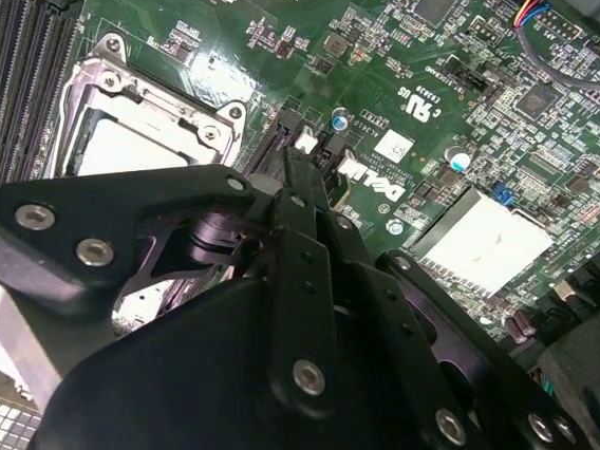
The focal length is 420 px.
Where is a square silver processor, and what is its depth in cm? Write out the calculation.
Position in the image: (481, 241)
Endpoints: (453, 274), (514, 212)
Span in the image = √((514 - 453)² + (274 - 212)²) = 87 px
Physical span ≈ 4.0 cm
Depth = focal length × physical span / span in the image = 420 × 4.0 / 87 = 19.3 cm
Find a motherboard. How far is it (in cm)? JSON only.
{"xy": [373, 58], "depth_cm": 16.4}
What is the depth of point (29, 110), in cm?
18.4
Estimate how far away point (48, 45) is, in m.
0.168
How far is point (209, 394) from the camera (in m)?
0.062
